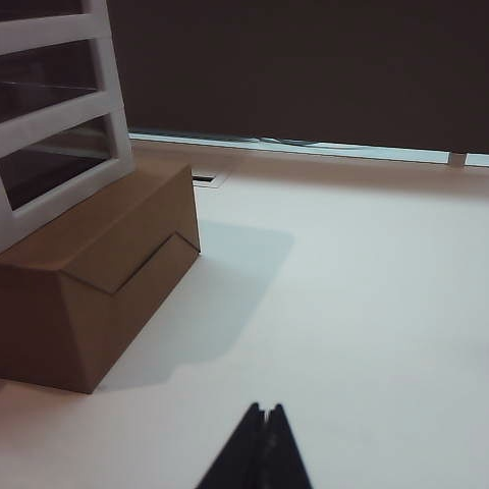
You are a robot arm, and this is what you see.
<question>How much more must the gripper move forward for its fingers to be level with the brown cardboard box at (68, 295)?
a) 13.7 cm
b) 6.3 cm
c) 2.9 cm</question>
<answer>a)</answer>
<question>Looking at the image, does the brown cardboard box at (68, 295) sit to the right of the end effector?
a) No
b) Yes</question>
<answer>a)</answer>
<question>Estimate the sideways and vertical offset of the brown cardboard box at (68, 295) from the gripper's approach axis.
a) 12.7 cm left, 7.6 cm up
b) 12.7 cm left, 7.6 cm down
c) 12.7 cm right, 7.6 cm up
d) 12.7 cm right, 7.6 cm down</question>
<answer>b)</answer>
